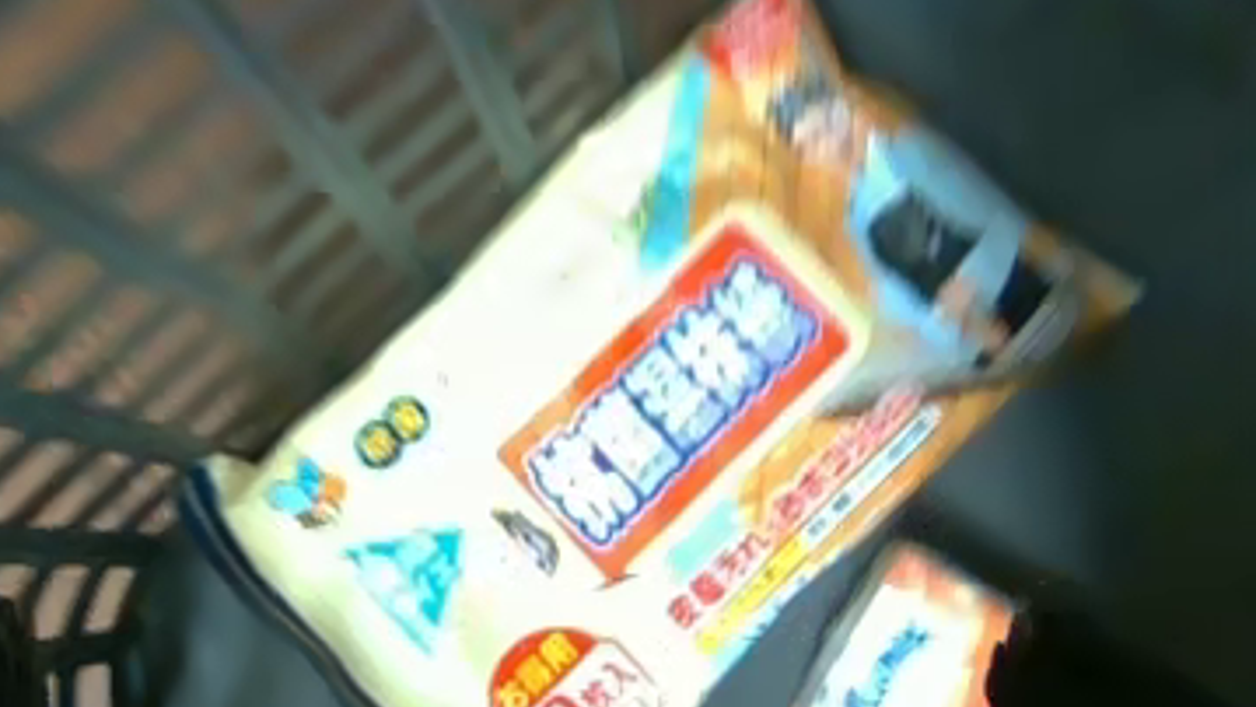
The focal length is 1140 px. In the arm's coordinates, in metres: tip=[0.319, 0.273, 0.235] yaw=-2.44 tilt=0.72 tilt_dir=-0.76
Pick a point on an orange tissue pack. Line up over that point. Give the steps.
Orange tissue pack: pixel (918, 680)
Spot straight below the gripper: (569, 602)
Offset right in the image ≈ 0.081 m
Offset up in the image ≈ -0.017 m
Image right, in the arm's axes = (cos(yaw), sin(yaw)) = (cos(-2.44), sin(-2.44)) = (-0.764, -0.645)
Image up, in the arm's axes = (-sin(yaw), cos(yaw)) = (0.645, -0.764)
Move = offset right · image right + offset up · image up = 0.081 · (-0.764, -0.645) + (-0.017) · (0.645, -0.764) = (-0.073, -0.039) m
Goal = tip + move = (0.319, 0.273) + (-0.073, -0.039) = (0.246, 0.234) m
Distance to move = √((-0.073)² + (-0.039)²) = 0.083 m
Lined up to begin with (within 0.02 m)? 0.083 ≥ 0.02, so no
